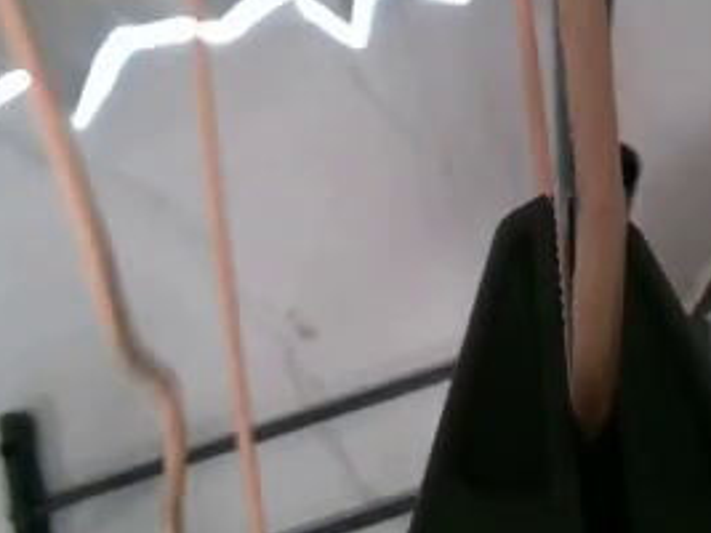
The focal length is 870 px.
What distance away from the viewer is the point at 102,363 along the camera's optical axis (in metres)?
1.22

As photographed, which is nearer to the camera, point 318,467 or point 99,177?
point 318,467

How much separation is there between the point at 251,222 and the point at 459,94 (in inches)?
13.39

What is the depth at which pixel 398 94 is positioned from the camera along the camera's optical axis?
1.23m

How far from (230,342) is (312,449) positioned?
17.7 cm

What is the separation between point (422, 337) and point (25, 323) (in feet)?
1.82

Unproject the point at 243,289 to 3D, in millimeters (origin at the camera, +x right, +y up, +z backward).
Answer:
(-146, -30, -1204)

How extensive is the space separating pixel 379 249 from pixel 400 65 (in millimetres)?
275

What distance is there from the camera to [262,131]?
125.8 cm

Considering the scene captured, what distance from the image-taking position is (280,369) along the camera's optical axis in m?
1.16

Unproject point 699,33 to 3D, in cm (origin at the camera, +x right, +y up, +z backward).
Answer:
(48.2, 32.9, -114.8)

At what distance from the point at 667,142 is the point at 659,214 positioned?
0.341 feet

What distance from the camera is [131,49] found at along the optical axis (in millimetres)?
1323

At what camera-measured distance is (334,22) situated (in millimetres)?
1270

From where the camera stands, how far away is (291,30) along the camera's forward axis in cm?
129.0

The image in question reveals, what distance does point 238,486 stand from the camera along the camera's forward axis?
44.65 inches

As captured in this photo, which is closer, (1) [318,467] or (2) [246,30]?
(1) [318,467]

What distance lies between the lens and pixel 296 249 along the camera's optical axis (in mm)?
1199

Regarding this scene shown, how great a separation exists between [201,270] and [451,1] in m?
0.53

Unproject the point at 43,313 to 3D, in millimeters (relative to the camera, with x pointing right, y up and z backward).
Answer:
(-423, -64, -1262)
